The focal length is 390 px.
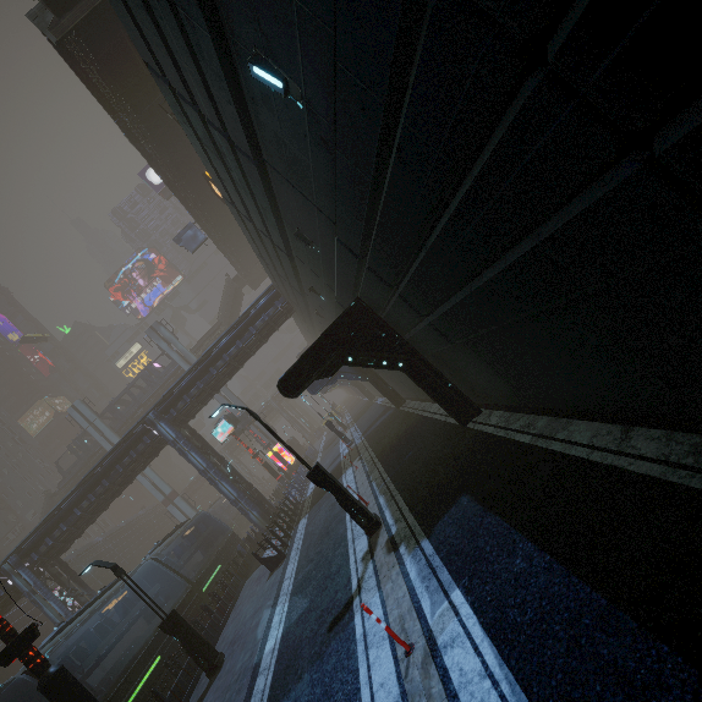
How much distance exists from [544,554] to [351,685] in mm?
4006

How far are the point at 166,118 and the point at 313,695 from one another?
29891mm

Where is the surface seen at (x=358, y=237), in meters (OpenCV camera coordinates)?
(0.15, -2.22, 7.77)

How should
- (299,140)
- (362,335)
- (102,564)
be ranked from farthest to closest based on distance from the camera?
(102,564)
(362,335)
(299,140)

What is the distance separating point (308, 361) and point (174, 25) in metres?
7.62

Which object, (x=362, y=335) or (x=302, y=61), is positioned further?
(x=362, y=335)

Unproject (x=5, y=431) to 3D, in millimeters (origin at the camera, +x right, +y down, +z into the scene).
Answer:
(-68854, 15998, 76328)

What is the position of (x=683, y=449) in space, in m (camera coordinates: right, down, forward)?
(3.97, 1.18, 4.73)

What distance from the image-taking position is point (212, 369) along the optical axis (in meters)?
27.7

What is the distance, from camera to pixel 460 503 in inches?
322

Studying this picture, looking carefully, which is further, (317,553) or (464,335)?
(317,553)

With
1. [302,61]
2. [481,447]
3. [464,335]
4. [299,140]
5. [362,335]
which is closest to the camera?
[302,61]

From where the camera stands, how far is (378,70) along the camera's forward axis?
3.82 metres

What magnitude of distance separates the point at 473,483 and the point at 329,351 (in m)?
5.27

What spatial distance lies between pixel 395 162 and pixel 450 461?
794cm

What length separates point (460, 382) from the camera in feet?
38.3

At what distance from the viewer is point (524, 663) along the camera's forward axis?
4.21 metres

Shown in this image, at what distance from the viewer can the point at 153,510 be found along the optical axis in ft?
224

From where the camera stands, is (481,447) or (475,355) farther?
(481,447)

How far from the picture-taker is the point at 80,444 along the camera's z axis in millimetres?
50321

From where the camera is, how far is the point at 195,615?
18445mm

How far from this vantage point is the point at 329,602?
972 cm

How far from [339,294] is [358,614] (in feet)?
30.2
